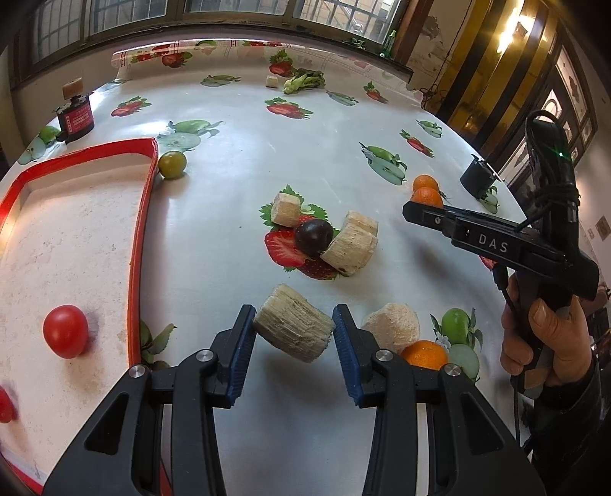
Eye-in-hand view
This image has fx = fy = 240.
Query: Between the dark plum @ (314, 236) and the surface at (140, 361), how far is it?
Result: 136 mm.
Query: How far into the scene is the green fruit @ (173, 164), counting from the camera?
Result: 180 mm.
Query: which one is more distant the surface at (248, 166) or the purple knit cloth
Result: No purple knit cloth visible.
Query: beige cylindrical chunk visible?
Result: Yes.
Query: For this image, determine the depth of the red tray @ (140, 243).
Result: 131 mm.
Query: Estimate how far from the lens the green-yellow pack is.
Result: Green-yellow pack not visible.
